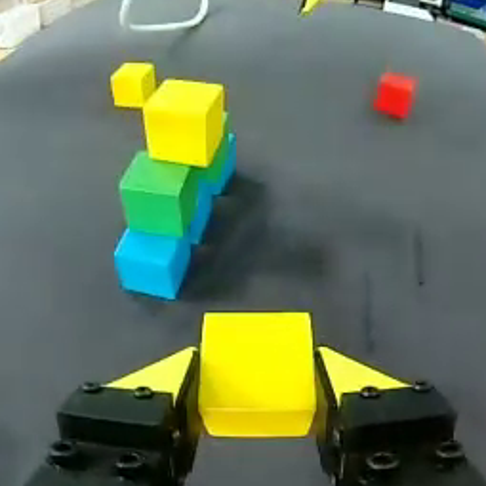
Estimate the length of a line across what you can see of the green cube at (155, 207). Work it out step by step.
Real size ~ 3.4 cm
Endpoints: (152, 232), (162, 162)
Size in the image = sqrt((162 - 152)**2 + (232 - 162)**2) = 71 px
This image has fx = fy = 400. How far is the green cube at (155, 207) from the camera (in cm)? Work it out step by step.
Distance = focal length * real size / size in the image = 400 * 3.4 / 71 = 19.2 cm
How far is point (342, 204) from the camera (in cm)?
26.4
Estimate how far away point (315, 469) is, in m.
0.144
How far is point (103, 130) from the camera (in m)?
0.309
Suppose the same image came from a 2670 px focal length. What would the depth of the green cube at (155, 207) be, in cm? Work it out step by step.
Distance = focal length * real size / size in the image = 2670 * 3.4 / 71 = 127.9 cm
